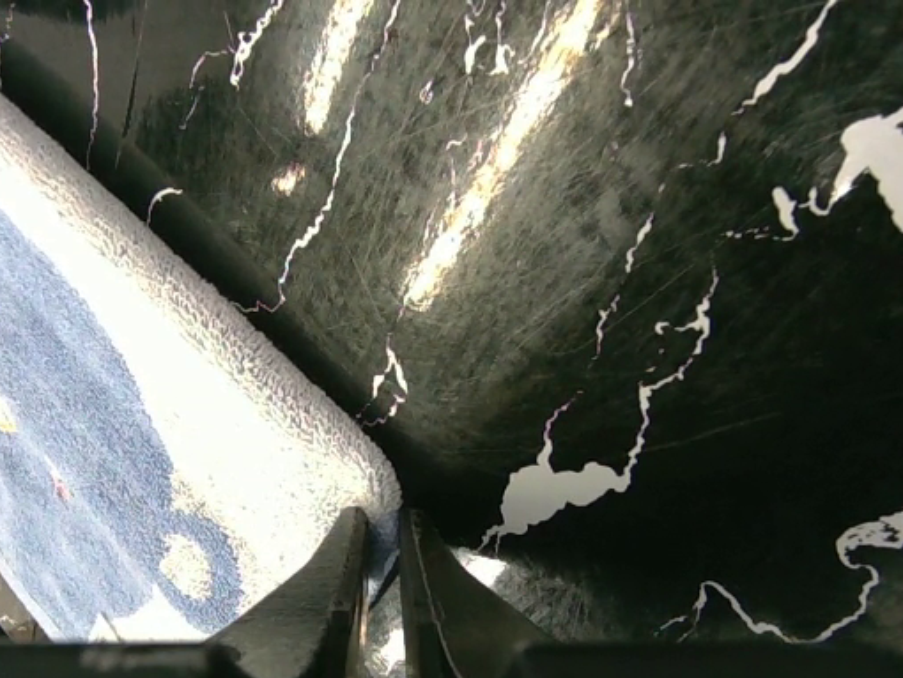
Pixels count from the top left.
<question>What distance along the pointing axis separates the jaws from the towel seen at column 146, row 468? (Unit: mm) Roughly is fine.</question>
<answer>Roughly 39 millimeters</answer>
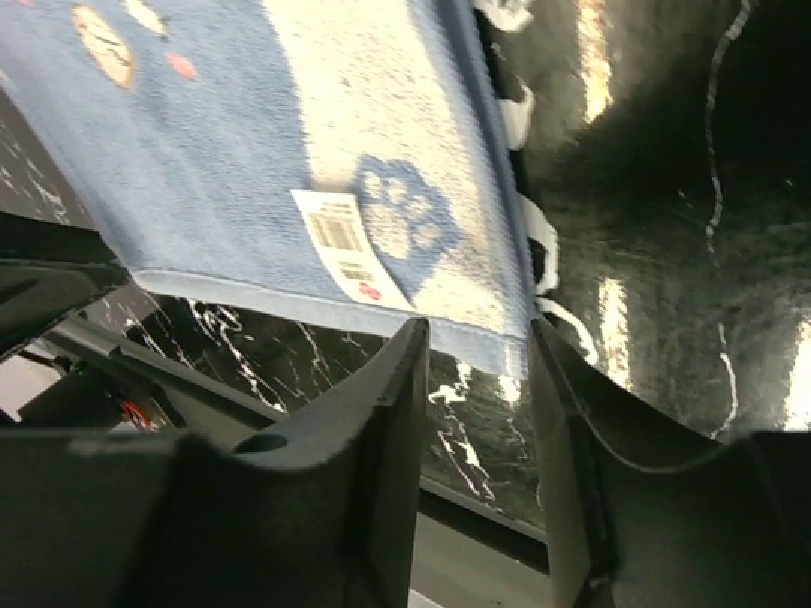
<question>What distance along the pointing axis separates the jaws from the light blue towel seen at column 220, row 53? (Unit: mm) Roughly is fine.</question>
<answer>Roughly 88 millimeters</answer>
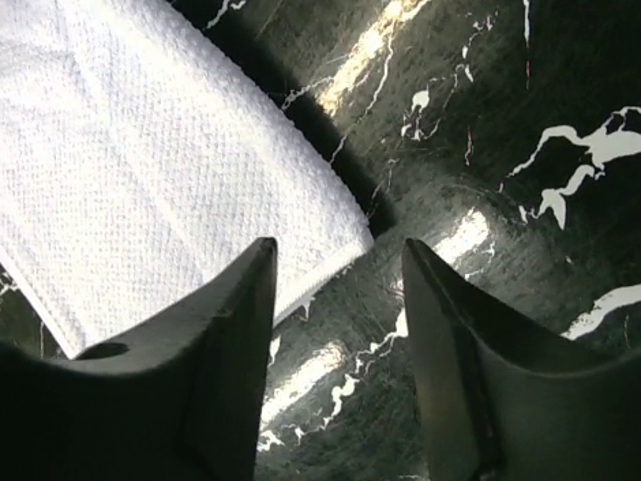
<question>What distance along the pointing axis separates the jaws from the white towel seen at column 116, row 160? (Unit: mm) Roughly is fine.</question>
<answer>Roughly 97 millimeters</answer>
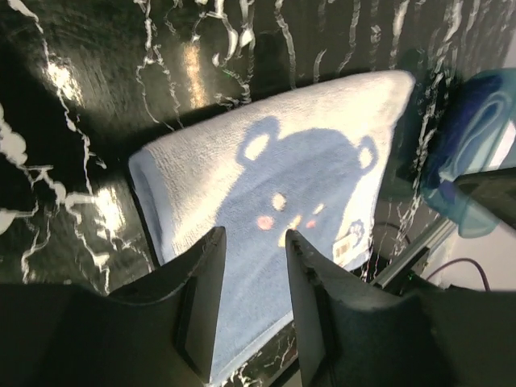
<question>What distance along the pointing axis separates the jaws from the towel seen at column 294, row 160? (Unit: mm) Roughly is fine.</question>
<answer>Roughly 89 millimeters</answer>
